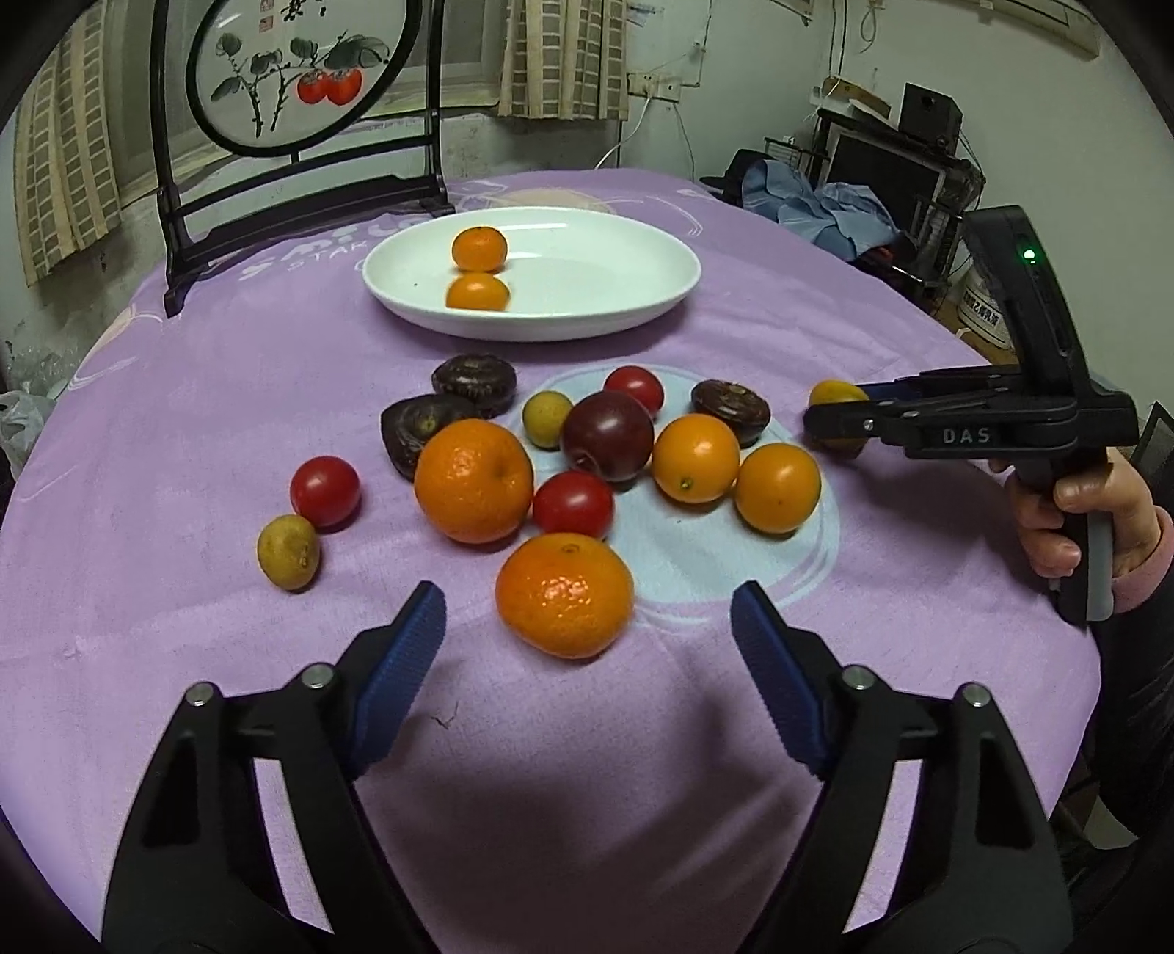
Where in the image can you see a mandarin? x=566, y=595
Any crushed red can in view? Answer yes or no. No.
